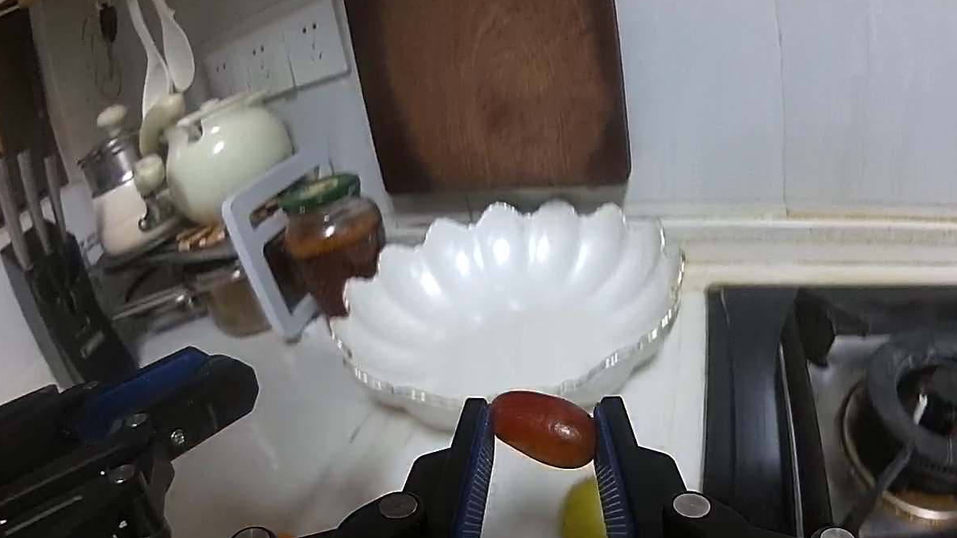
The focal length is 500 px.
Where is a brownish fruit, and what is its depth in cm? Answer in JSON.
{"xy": [551, 430], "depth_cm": 11.4}
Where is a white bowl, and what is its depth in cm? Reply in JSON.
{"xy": [551, 300], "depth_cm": 46.6}
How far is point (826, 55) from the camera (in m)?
0.358
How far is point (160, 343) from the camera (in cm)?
52.9
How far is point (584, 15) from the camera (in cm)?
37.7
